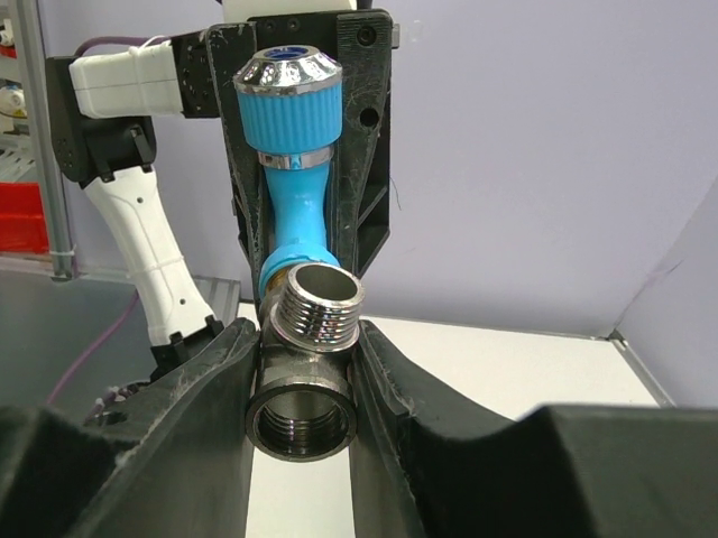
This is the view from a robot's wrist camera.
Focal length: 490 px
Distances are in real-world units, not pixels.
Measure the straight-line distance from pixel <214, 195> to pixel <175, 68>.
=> About 424 millimeters.
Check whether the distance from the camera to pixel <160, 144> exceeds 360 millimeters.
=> Yes.
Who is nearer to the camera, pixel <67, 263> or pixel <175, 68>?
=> Pixel <175, 68>.
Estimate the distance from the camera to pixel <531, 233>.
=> About 861 millimeters.
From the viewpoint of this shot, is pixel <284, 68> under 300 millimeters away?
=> Yes.
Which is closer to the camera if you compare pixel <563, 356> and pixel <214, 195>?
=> Pixel <214, 195>.
